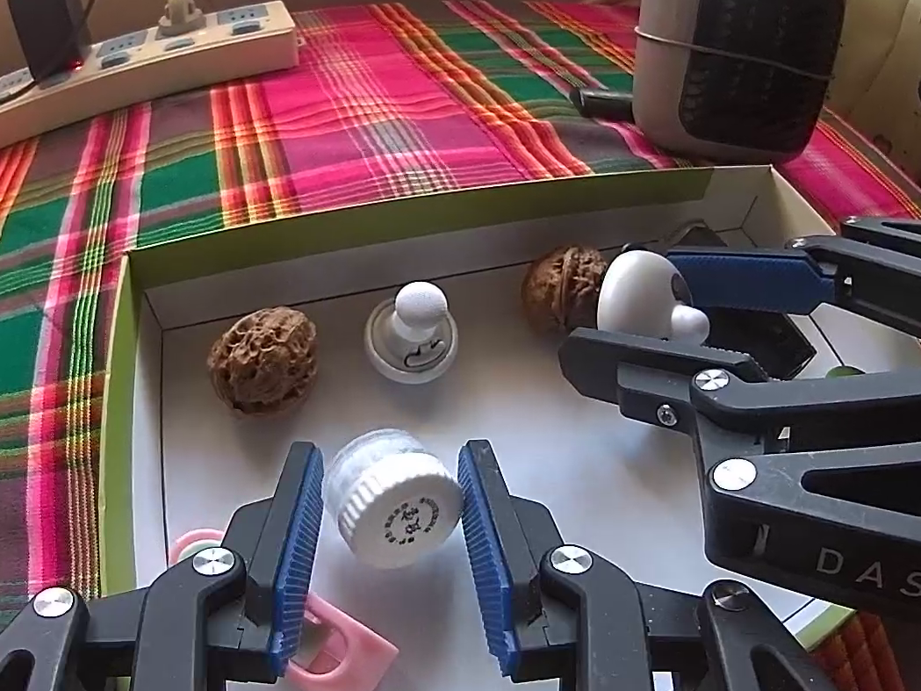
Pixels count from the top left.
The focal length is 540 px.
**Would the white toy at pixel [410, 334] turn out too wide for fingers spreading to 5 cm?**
No

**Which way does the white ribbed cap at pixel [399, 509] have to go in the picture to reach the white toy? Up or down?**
Up

